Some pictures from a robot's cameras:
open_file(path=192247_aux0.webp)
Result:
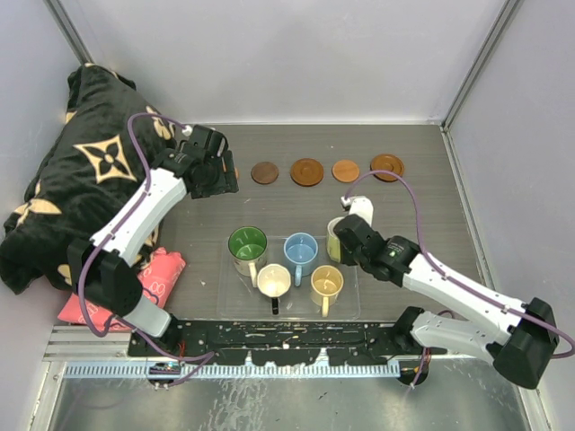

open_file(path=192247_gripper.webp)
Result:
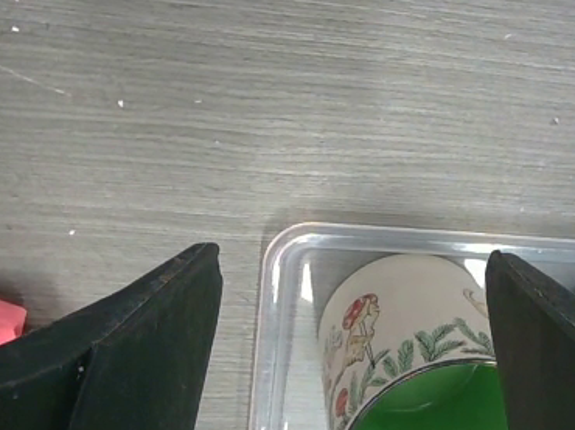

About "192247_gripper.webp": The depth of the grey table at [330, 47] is 30 centimetres.
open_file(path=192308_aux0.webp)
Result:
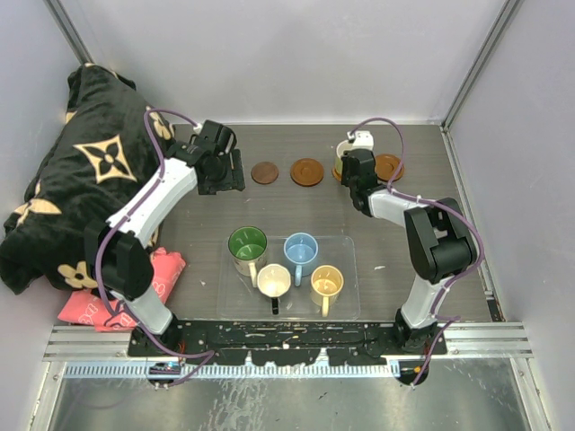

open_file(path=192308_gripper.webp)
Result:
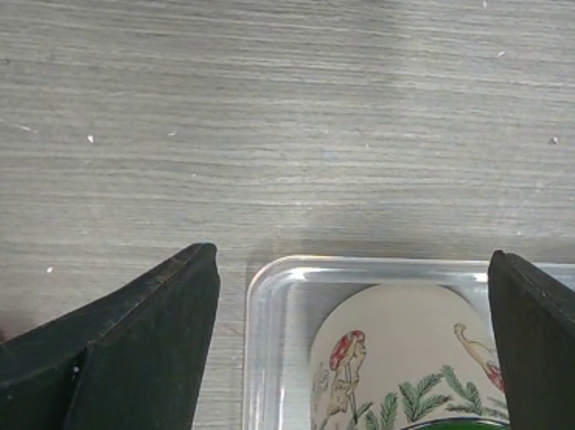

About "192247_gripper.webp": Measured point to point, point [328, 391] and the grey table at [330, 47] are 17 centimetres apart.
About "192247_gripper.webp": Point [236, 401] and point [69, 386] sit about 30 centimetres from each other.
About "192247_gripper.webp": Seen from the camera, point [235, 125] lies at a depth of 31 centimetres.
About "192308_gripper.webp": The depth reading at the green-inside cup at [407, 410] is 23 centimetres.
